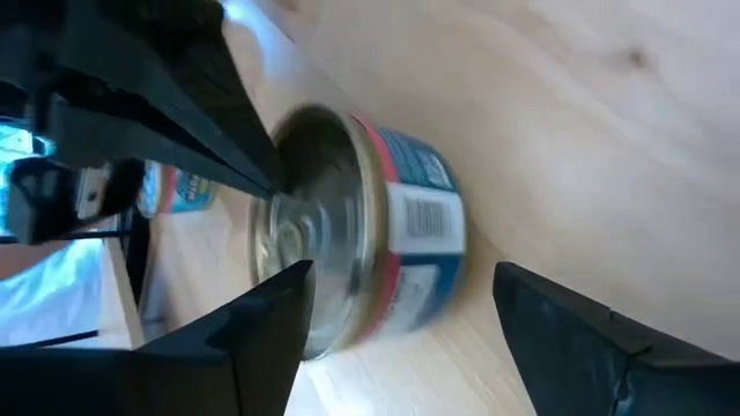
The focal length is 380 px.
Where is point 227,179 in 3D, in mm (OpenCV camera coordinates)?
(-52, -12, 133)

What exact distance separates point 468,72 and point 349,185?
0.057m

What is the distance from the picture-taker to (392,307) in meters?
0.110

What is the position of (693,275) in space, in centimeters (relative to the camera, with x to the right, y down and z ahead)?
(7.4, 1.5, 8.6)

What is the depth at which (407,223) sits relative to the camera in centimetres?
10.5

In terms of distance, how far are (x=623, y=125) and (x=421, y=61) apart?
0.239 feet

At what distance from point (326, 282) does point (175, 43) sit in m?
0.090

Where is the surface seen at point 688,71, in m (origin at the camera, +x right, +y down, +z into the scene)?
(0.071, -0.032, 0.084)

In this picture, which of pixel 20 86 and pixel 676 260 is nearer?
pixel 676 260

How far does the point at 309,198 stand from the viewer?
127mm

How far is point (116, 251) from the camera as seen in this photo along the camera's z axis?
0.422 meters

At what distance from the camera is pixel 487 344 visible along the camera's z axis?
4.95 inches

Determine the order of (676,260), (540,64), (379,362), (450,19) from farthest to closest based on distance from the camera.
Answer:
(379,362), (450,19), (540,64), (676,260)

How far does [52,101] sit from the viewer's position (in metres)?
0.123

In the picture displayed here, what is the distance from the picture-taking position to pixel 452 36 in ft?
0.423

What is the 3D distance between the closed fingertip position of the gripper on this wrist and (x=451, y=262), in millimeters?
17

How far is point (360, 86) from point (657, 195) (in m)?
0.118

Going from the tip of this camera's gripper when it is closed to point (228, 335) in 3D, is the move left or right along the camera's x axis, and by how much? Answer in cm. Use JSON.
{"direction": "left", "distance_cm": 3.4}

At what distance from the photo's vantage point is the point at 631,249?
9.4 centimetres

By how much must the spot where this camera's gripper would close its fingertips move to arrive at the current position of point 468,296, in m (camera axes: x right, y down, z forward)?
(0.023, 0.010, 0.021)

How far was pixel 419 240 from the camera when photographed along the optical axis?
10.8 centimetres

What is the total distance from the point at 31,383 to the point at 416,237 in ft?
0.280

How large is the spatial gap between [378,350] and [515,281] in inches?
3.57

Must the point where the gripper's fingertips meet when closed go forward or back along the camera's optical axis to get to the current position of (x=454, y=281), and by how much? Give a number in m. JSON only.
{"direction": "forward", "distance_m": 0.024}

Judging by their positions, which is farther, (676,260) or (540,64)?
(540,64)

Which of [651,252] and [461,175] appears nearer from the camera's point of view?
[651,252]

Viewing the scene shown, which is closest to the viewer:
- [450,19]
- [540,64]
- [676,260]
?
[676,260]
